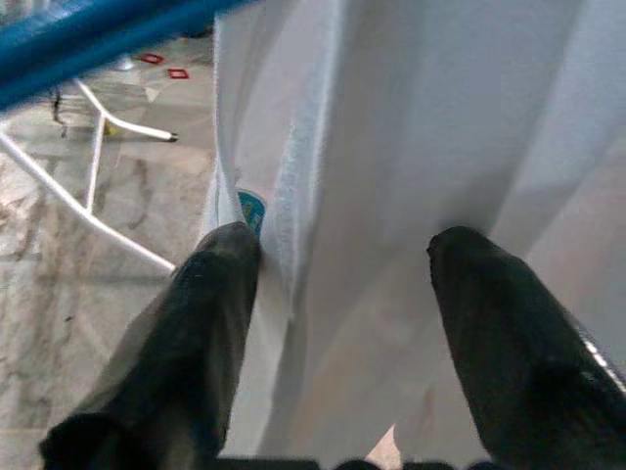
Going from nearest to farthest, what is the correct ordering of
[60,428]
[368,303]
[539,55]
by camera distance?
[60,428], [539,55], [368,303]

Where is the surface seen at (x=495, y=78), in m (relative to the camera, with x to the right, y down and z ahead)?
(0.037, -0.030, 0.080)

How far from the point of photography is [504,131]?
0.279 feet

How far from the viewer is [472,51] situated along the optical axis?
0.253 ft

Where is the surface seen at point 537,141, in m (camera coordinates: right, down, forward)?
(0.049, -0.019, 0.086)

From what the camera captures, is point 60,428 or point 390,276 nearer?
point 60,428

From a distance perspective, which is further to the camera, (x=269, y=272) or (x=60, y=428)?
(x=269, y=272)

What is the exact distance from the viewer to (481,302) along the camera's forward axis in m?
0.073

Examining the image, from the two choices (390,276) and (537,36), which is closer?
(537,36)

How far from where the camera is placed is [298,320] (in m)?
0.097

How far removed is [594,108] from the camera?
8.1 centimetres

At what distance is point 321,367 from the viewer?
11.6cm

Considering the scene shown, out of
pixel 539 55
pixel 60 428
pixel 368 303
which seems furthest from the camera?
pixel 368 303

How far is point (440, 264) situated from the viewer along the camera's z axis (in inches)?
3.39

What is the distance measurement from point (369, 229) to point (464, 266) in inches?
0.96

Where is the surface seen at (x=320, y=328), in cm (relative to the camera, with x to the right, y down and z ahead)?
(0.2, 2.6, 10.5)

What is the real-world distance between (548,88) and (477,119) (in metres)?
0.014

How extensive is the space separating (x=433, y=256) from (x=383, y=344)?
0.129 feet

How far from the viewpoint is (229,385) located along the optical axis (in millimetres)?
68

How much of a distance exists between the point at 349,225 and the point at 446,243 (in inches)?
0.85

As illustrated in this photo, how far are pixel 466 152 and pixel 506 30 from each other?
2.4 centimetres

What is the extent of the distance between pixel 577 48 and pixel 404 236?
0.050 m

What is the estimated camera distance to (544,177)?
9.0 cm
